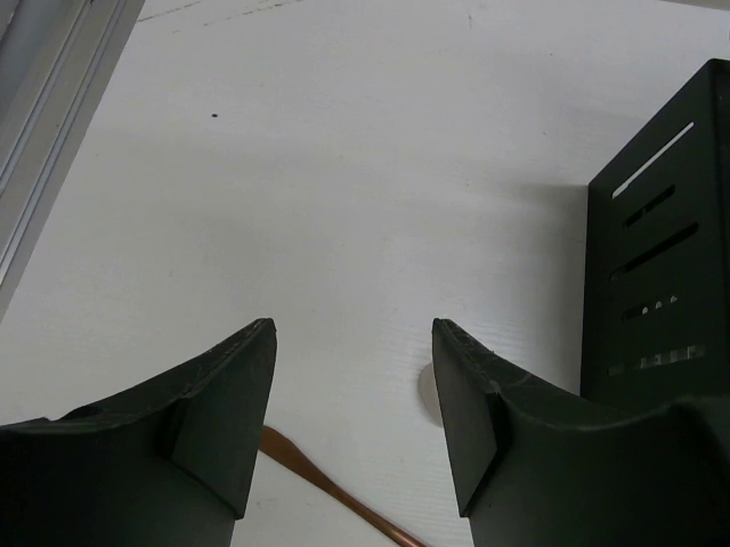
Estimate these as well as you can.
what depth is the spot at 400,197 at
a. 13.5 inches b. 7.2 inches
a
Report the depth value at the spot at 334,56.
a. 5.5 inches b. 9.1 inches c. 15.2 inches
c
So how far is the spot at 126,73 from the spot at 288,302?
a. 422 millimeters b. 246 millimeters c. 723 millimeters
b
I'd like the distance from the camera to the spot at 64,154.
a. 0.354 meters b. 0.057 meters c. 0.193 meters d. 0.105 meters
a
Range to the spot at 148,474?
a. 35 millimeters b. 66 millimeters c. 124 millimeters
b
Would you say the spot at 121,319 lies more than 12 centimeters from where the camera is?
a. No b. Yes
b
